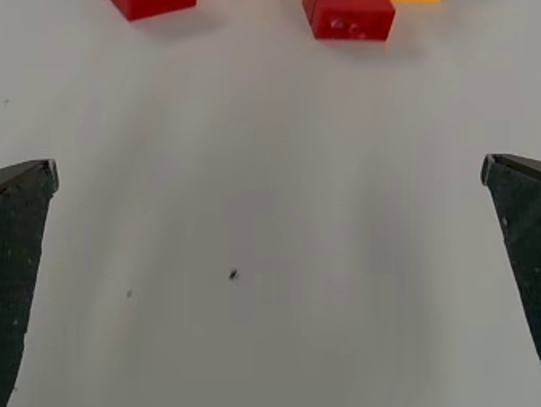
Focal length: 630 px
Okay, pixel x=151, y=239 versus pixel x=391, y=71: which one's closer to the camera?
pixel x=151, y=239
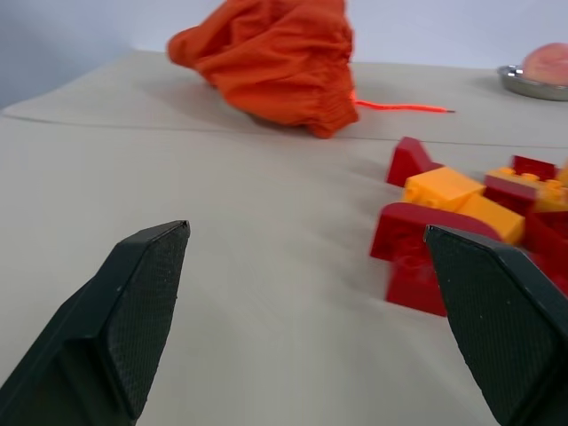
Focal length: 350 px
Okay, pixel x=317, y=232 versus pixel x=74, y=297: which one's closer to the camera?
pixel x=74, y=297
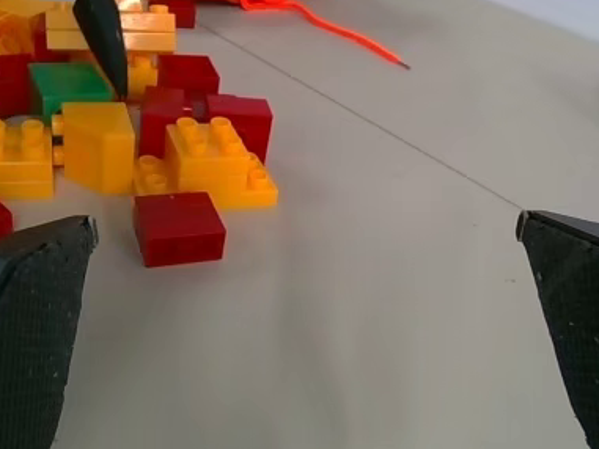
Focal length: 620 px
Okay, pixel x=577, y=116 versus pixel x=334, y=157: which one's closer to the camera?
pixel x=334, y=157
